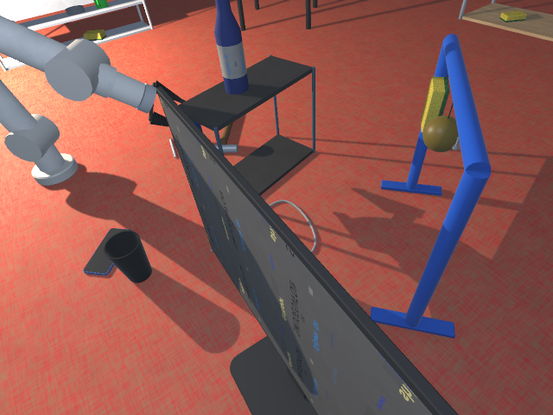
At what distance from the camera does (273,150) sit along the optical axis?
44.42 inches

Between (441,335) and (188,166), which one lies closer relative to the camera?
(188,166)

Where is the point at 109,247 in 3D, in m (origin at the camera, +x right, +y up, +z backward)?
(-0.376, -0.090, -0.768)

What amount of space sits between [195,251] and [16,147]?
650mm

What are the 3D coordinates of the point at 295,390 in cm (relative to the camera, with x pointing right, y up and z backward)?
(3.5, -33.0, -61.7)

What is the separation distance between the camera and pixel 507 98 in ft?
4.125

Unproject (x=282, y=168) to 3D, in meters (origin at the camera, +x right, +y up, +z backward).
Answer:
(0.020, 0.122, -1.058)

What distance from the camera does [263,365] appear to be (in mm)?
652

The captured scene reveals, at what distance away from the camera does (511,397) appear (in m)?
0.591

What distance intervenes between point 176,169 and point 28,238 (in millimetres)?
452

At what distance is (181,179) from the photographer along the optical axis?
107.8 cm

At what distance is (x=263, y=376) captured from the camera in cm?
63.8

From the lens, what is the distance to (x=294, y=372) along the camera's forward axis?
51.2 cm

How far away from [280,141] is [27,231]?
0.802 metres

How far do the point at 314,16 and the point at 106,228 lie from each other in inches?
69.98

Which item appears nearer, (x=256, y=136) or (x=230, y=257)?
(x=230, y=257)

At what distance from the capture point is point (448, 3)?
202.6 cm

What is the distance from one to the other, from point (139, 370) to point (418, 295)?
552mm

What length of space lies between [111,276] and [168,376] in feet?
1.006

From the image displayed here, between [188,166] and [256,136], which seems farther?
[256,136]

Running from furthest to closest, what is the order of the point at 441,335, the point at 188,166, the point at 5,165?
the point at 5,165, the point at 441,335, the point at 188,166

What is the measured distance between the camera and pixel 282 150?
1.121m

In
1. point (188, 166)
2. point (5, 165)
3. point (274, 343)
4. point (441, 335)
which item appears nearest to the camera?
point (188, 166)
